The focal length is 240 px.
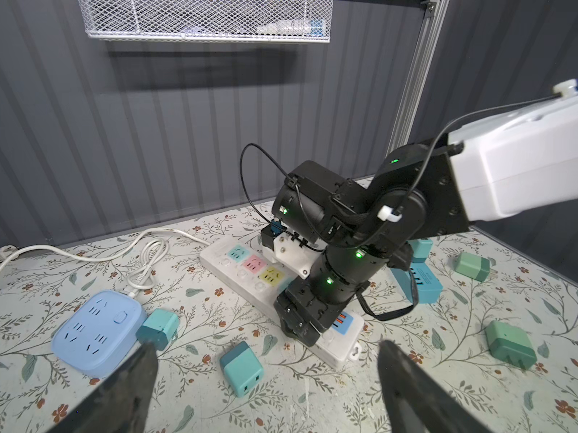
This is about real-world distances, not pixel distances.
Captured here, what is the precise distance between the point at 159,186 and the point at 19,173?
248 millimetres

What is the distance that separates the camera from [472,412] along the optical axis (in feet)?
1.032

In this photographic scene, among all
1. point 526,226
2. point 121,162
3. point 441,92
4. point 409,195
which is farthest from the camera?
point 441,92

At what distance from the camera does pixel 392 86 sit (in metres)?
0.743

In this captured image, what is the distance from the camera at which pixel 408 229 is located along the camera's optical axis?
0.636 feet

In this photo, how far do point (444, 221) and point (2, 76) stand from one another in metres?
0.643

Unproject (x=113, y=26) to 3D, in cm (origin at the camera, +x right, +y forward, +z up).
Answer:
(-23.7, 30.7, 24.0)

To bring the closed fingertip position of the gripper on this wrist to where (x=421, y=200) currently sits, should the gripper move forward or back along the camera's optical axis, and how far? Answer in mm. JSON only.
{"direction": "forward", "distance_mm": 92}

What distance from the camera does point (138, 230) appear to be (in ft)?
1.796

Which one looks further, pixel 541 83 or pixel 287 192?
pixel 541 83

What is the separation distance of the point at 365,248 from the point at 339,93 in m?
0.553

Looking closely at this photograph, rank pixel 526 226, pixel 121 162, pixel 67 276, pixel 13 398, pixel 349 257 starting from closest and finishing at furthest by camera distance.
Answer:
pixel 349 257, pixel 13 398, pixel 67 276, pixel 121 162, pixel 526 226

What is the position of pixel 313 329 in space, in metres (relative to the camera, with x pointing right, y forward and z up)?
(0.028, 0.301, -0.129)

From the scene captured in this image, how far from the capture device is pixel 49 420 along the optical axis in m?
0.260

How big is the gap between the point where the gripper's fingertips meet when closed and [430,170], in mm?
162

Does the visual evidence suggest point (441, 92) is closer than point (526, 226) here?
No

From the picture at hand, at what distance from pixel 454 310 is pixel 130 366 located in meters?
0.494

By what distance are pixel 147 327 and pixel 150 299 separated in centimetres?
7.7

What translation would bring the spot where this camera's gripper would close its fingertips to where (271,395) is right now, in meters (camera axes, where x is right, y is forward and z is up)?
(-0.014, 0.213, -0.161)

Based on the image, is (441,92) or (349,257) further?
(441,92)

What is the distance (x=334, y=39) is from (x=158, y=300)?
2.141ft

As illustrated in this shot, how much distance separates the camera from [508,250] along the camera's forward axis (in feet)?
1.858

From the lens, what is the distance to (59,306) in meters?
0.374

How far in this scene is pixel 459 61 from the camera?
0.655 metres

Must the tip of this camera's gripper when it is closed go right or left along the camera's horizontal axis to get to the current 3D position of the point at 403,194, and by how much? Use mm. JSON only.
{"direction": "right", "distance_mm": 92}

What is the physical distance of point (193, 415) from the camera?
0.281 metres

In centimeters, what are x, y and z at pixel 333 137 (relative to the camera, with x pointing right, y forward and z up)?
(12.6, 73.1, 21.8)
